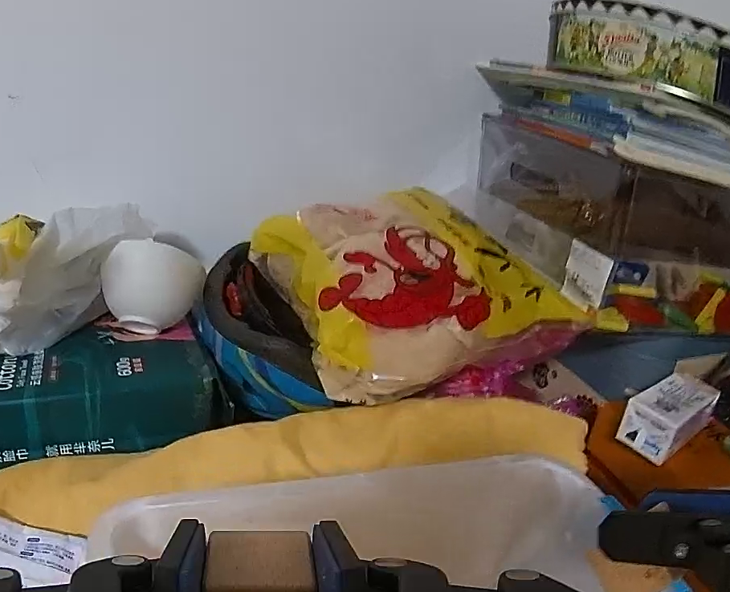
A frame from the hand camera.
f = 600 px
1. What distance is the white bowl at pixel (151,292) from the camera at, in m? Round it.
0.51 m
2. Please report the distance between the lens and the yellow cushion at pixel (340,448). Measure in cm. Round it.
46 cm
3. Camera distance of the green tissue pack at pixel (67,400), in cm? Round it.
43 cm
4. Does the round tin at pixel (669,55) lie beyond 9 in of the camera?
yes
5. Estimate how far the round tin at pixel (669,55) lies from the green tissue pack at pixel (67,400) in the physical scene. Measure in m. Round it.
0.58 m
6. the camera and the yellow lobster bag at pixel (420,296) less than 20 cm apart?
no
